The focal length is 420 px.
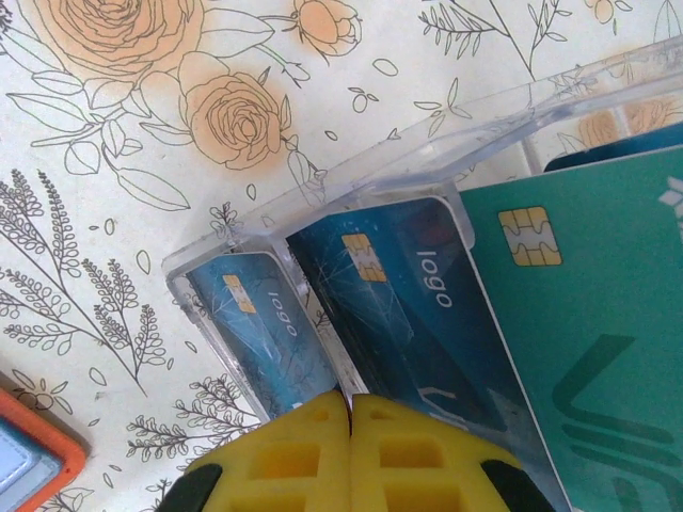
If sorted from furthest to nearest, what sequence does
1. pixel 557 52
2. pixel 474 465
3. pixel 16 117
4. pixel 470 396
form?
pixel 557 52, pixel 16 117, pixel 470 396, pixel 474 465

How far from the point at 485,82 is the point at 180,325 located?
126 mm

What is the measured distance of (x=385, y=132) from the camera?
0.133 meters

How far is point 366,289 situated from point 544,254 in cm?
3.5

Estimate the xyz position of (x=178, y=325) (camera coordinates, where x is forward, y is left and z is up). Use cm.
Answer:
(12.6, 5.0, -2.1)

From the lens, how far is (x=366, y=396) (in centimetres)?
8.6

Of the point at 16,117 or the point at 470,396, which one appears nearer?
the point at 470,396

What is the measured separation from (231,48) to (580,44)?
12.2 centimetres

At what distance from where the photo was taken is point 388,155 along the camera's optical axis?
12.8cm

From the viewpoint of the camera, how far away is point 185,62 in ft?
0.374

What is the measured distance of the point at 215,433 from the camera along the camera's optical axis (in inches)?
5.30

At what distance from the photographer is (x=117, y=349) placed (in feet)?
0.400

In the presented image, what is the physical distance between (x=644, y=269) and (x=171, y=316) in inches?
4.58

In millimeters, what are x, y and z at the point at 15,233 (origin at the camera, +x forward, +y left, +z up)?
(110, 88, 6)

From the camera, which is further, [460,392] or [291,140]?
[291,140]

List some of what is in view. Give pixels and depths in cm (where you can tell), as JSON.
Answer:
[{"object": "clear tray", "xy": [427, 159]}, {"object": "blue credit card", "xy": [400, 304], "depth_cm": 8.3}]

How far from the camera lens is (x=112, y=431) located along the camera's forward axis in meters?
0.125

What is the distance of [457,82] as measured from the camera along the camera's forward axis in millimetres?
137
